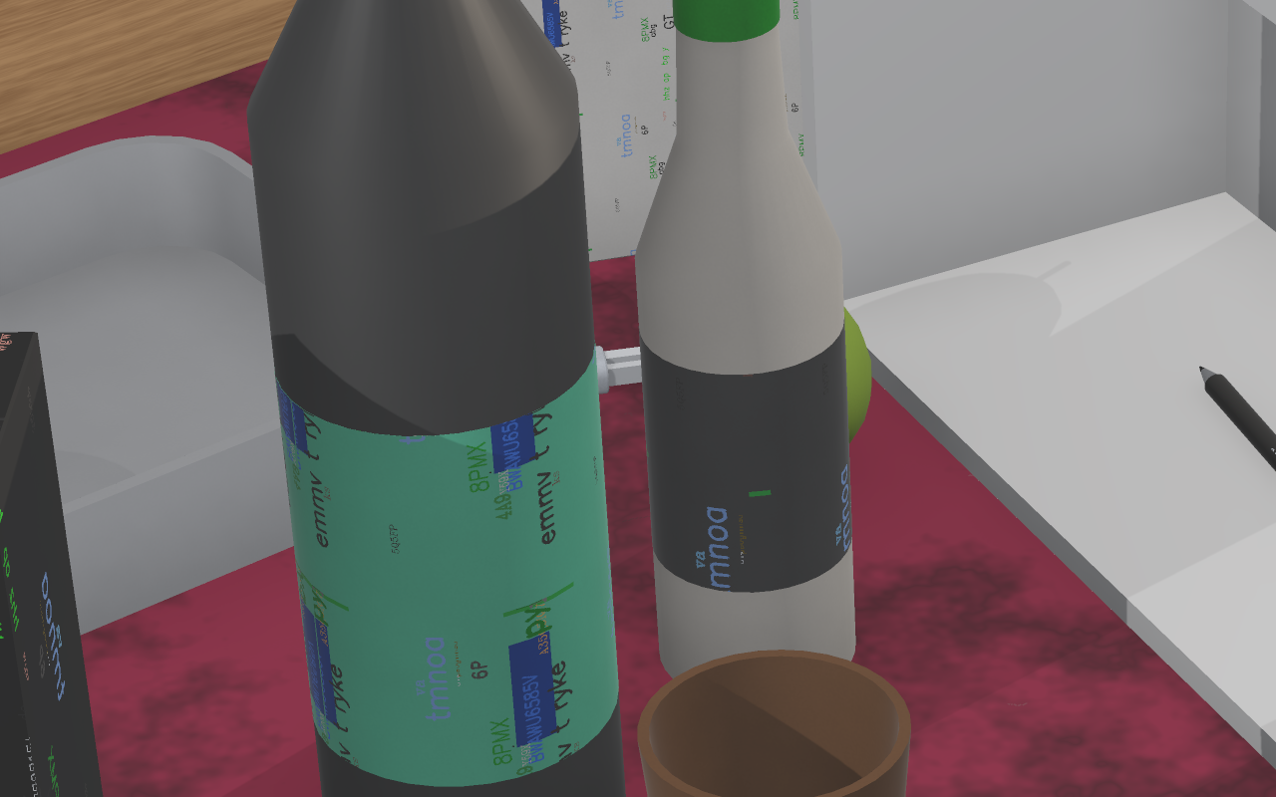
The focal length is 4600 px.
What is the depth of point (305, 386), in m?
1.23
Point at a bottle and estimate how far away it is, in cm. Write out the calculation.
Position in the image: (743, 363)
Opposite edges: (639, 340), (844, 332)
Apparent size = √((844 - 639)² + (340 - 332)²) = 205 px
True size ≈ 5.9 cm
Distance from the camera = focal length × true size / apparent size = 4600 × 5.9 / 205 = 132.4 cm
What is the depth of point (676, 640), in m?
1.38
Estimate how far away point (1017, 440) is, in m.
1.48
